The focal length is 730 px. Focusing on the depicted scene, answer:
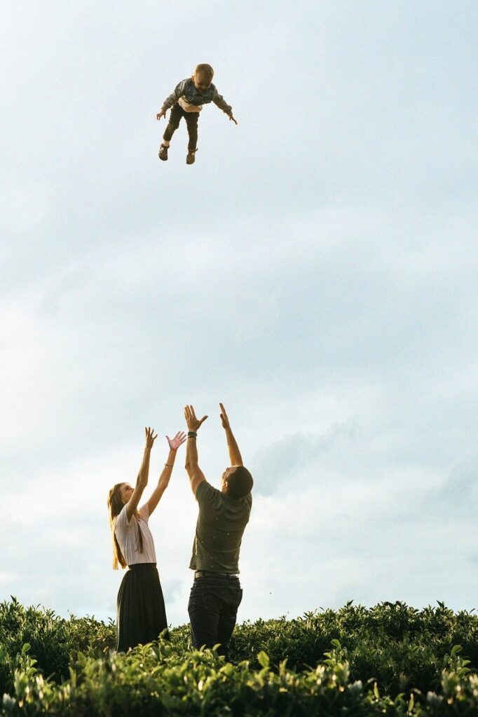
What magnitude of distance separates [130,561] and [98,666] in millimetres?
2975

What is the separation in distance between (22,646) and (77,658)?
78 cm

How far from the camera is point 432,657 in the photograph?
8.72m

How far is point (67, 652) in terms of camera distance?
9.81 metres

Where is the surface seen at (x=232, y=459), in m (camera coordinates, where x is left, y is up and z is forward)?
(0.09, -1.32, 9.54)

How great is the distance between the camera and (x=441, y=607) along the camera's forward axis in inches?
484

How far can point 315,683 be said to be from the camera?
589 centimetres

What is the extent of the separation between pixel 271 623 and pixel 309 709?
680 cm

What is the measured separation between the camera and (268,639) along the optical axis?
34.5 feet

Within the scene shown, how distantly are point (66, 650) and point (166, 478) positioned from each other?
2.70m

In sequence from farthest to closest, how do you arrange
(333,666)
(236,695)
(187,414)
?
(187,414), (333,666), (236,695)

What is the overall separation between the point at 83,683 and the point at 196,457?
3593 millimetres

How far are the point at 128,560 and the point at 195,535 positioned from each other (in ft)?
3.07

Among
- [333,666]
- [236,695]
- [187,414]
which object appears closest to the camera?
[236,695]

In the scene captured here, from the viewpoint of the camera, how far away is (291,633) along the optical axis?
10.7 metres

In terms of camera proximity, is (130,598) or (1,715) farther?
(130,598)

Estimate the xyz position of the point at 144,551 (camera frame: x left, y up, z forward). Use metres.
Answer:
(1.16, -2.37, 9.00)

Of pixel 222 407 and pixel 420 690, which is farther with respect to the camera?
pixel 222 407

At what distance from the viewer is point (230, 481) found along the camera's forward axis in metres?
8.34

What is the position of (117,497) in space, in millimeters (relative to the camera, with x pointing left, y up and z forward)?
(1536, -1757, 9250)

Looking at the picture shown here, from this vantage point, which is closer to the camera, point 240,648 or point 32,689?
point 32,689

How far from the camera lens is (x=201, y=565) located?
856cm

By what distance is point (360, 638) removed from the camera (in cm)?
1023
